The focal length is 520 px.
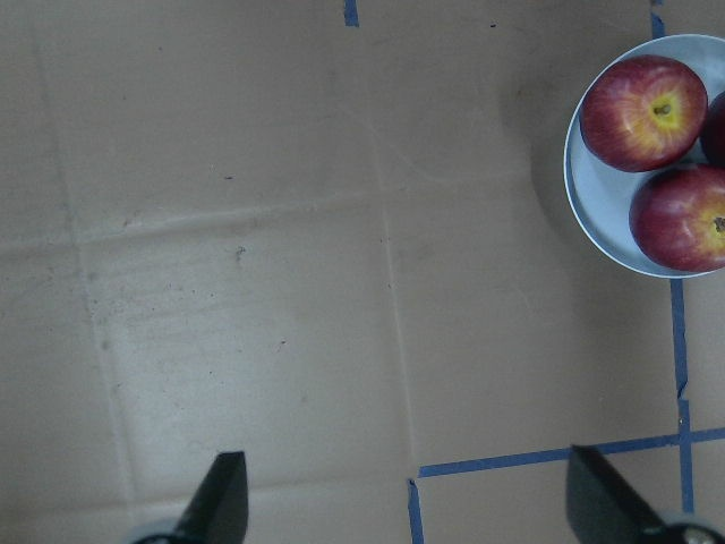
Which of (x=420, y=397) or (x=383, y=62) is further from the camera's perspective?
(x=420, y=397)

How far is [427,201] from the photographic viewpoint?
0.423 m

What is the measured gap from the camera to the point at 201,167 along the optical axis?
0.419 m

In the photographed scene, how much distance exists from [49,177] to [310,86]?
0.223 m

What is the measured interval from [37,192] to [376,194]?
0.898ft

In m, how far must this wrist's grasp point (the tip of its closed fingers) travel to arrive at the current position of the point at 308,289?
0.281

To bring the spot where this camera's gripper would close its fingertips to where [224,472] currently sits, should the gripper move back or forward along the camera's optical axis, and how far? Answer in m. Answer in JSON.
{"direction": "back", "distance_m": 0.029}

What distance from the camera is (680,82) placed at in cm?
34.4

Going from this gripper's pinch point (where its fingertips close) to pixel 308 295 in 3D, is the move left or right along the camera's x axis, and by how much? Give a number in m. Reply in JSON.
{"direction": "left", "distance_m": 0.061}

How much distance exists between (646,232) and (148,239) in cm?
38.4

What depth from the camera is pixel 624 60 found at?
366 millimetres

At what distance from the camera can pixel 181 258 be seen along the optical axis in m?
0.427

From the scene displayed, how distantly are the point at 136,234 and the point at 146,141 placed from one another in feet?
0.246

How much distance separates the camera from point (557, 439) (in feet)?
1.461

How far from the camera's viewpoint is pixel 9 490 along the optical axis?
450 millimetres

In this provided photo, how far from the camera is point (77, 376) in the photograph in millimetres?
438

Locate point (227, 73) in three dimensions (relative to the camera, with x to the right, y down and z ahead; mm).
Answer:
(-112, -154, 411)

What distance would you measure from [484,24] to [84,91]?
319mm

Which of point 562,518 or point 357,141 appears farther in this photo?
point 562,518

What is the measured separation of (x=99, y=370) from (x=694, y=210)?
47.4cm

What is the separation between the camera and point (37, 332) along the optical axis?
1.424 feet

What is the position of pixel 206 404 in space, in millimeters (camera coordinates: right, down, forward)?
(-137, 114, 441)

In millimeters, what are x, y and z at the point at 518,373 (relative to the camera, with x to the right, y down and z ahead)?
(125, 88, 439)

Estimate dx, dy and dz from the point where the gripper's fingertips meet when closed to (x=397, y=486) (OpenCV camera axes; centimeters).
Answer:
(1.3, 12.8, 29.0)
